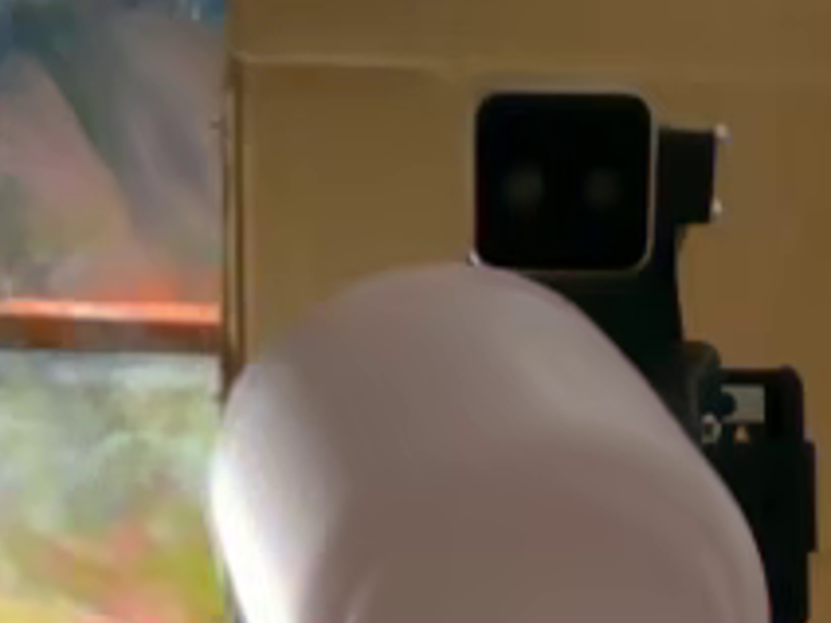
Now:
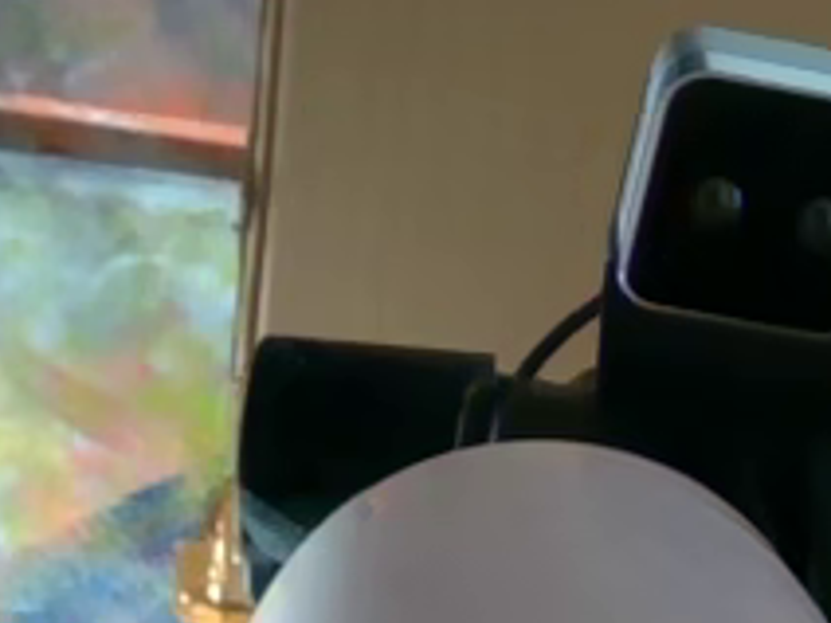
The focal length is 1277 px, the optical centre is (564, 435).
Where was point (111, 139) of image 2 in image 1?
[95, 329]
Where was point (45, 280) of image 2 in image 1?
[44, 466]
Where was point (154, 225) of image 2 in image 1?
[141, 404]
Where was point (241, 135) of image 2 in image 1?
[214, 312]
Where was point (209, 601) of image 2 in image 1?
out of view
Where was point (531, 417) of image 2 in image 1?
moved
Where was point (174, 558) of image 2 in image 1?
out of view
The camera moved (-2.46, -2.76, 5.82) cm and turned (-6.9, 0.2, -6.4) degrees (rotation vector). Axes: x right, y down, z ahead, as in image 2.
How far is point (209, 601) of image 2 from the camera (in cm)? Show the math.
Same point in image 1: out of view, so can't triangulate
Depth ≈ 104.4 cm
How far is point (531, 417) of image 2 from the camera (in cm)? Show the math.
Same point in image 1: it moved, so can't triangulate
Depth ≈ 21.3 cm
